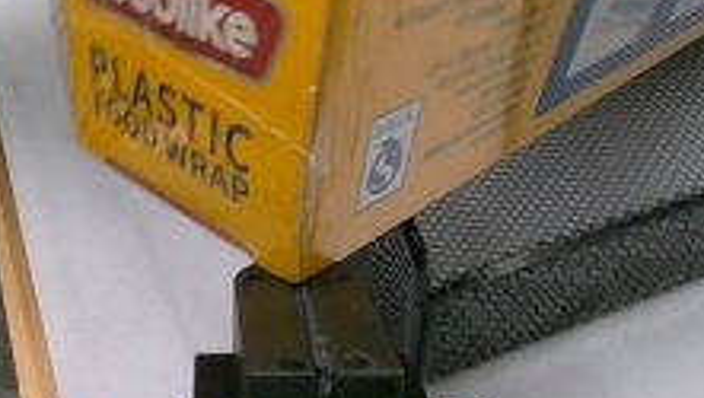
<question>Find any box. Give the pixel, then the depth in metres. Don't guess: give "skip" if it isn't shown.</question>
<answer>column 323, row 58, 0.080 m</answer>
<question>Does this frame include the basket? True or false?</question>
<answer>true</answer>
